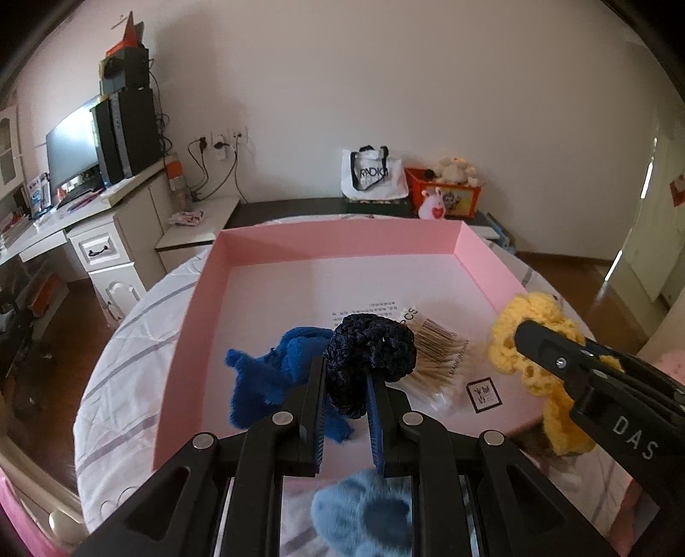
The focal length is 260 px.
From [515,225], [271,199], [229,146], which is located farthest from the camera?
[515,225]

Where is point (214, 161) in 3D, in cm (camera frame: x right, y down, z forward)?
(-61.9, -66.2, 103.5)

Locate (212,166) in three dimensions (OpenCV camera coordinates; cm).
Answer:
(-63.3, -64.4, 105.3)

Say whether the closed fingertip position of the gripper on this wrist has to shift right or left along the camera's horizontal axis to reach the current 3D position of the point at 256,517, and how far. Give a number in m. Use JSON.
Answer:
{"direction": "left", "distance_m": 0.019}

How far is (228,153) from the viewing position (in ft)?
3.37

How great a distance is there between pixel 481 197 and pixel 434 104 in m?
0.62

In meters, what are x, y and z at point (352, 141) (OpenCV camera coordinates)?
(0.036, -0.735, 1.081)

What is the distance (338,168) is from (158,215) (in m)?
0.85

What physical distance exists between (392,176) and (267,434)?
1.18 meters

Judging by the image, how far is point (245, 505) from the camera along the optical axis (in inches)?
1.71

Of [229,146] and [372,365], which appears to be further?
[229,146]

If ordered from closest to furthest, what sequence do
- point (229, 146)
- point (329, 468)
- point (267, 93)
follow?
point (329, 468)
point (267, 93)
point (229, 146)

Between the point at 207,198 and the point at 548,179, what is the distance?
203.5 cm

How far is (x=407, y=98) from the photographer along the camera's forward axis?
3.097 ft

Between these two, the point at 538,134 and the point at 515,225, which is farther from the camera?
the point at 515,225

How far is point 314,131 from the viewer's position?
102.8cm

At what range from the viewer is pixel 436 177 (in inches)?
46.82

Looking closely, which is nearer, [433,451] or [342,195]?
[433,451]

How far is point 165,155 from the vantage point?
91.7 cm

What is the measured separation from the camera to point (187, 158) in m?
0.99

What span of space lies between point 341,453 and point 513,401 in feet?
0.54

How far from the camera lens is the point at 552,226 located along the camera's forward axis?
1494 millimetres

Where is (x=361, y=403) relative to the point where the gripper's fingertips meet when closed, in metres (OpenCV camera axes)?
(0.008, 0.012, -0.015)

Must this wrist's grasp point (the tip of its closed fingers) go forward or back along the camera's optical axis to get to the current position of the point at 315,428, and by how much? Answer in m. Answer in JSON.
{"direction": "back", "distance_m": 0.056}

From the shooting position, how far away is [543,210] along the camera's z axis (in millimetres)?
1398

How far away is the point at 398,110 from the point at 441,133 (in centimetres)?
24.5

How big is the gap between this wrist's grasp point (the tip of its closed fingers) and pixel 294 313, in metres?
0.15
